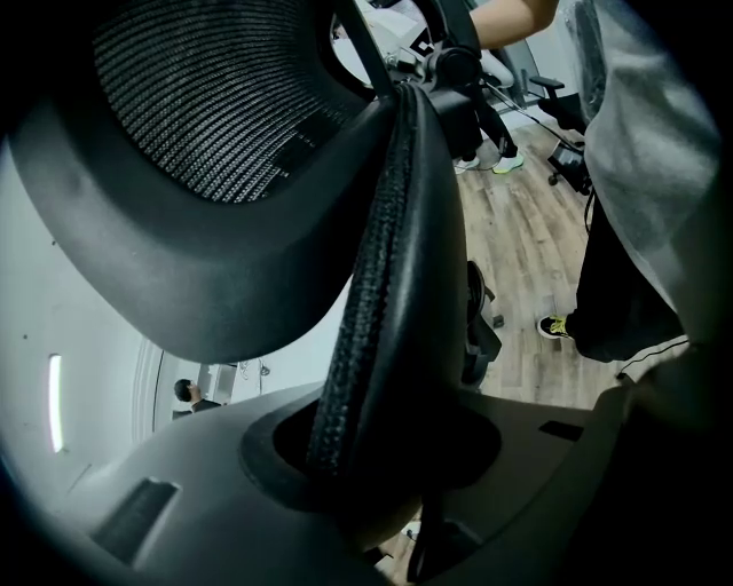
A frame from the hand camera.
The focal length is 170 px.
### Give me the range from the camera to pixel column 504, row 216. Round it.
about 94cm

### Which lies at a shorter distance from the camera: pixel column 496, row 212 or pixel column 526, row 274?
pixel column 526, row 274

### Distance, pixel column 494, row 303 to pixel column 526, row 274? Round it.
about 26cm

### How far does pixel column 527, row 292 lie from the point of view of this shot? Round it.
about 74cm

